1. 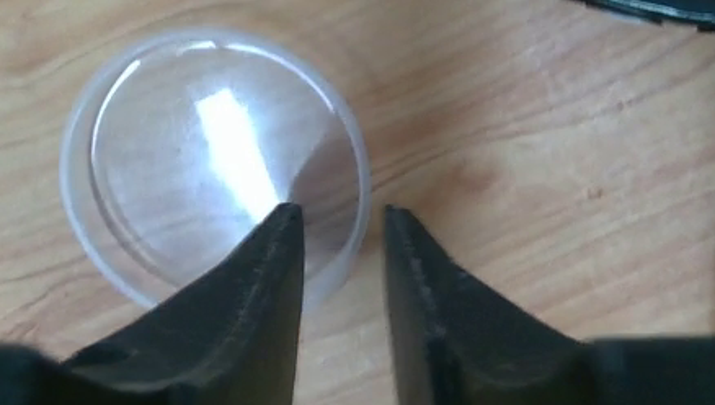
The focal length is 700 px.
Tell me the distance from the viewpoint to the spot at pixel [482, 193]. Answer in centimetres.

Approximately 14.7 cm.

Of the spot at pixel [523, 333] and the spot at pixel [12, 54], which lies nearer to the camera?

The spot at pixel [523, 333], I think.

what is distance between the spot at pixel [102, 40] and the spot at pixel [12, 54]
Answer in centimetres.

That's roughly 2.1 cm.

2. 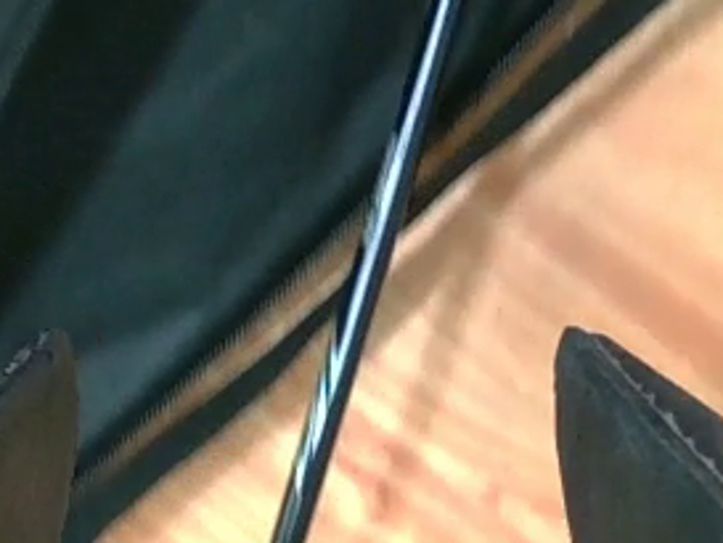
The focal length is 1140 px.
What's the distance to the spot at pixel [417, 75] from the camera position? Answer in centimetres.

I'd estimate 21.0 cm.

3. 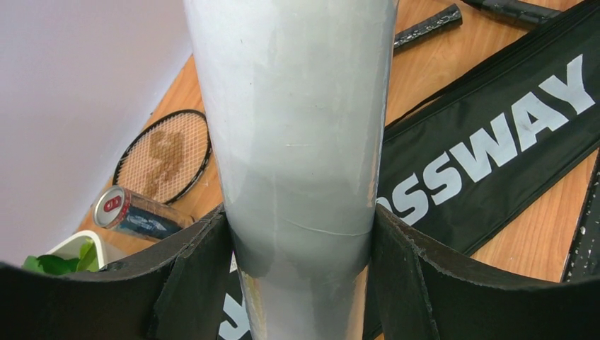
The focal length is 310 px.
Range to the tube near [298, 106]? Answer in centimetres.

The tube near [298, 106] sits about 8.1 cm away.

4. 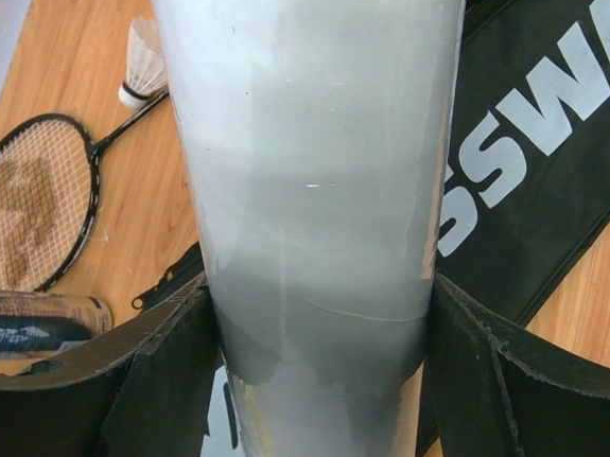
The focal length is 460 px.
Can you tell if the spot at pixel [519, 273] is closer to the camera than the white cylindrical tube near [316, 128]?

no

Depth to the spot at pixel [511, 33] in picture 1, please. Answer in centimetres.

Maybe 13.5 cm.

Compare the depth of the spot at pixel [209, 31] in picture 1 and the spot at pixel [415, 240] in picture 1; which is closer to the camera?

The spot at pixel [415, 240] in picture 1 is the nearer one.

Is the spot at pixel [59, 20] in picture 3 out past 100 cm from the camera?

no

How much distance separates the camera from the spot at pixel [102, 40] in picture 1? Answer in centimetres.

The spot at pixel [102, 40] in picture 1 sits about 14.4 cm away.

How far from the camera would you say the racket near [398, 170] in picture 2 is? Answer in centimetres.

Around 21.0 cm.

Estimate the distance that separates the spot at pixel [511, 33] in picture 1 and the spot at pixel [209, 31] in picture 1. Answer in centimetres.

Roughly 6.1 cm.

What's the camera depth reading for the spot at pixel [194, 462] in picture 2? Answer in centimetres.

It's 25.9 cm away.

